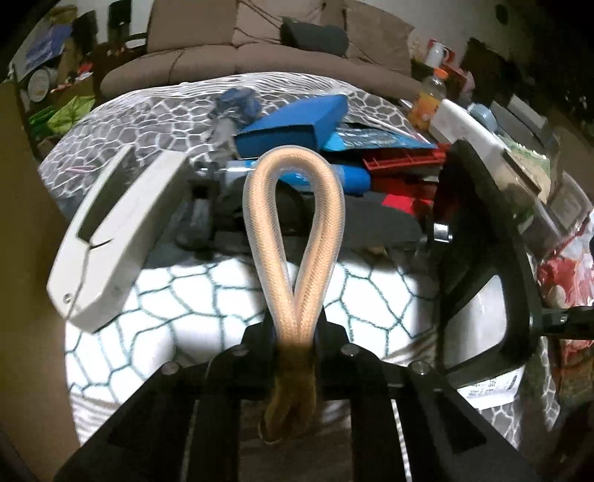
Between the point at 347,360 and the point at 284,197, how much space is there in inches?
3.70

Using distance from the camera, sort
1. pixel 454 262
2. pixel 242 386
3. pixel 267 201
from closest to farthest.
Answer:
pixel 242 386 < pixel 267 201 < pixel 454 262

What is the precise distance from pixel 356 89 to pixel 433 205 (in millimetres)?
359

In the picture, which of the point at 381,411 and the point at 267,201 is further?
the point at 267,201

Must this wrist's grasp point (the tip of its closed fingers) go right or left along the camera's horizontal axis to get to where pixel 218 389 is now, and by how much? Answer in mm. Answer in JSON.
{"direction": "left", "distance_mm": 24}

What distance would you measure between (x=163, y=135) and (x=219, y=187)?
0.174m

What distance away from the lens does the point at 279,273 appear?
90 mm

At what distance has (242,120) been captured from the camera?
0.208m

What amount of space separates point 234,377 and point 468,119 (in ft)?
1.635

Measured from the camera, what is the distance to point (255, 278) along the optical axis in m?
0.141

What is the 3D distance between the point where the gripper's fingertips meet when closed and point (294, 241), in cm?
4.0

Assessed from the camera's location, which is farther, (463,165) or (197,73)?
(197,73)

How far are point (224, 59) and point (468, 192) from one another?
97.6 cm

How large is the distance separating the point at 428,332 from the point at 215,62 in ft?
3.318

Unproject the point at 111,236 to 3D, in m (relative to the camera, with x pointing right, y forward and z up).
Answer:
(-0.111, 0.105, 0.007)

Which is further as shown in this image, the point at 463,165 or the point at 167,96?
the point at 167,96

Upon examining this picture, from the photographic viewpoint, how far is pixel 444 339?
5.04 inches

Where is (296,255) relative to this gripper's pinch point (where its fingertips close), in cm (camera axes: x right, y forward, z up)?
(0.1, 1.6, 3.1)

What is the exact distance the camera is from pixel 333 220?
0.097m

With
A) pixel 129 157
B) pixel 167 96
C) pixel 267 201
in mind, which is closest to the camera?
pixel 267 201

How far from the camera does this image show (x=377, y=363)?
0.230 ft

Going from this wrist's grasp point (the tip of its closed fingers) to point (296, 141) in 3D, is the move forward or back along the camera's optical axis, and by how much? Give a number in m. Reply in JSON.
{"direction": "forward", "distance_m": 0.035}

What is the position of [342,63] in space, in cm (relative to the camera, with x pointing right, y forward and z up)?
(21.0, 78.5, 85.2)

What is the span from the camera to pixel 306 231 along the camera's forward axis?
13.8cm

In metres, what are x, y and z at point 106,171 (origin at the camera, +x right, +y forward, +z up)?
(-0.147, 0.125, 0.060)

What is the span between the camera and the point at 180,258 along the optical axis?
0.453ft

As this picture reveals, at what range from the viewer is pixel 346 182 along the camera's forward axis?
187 millimetres
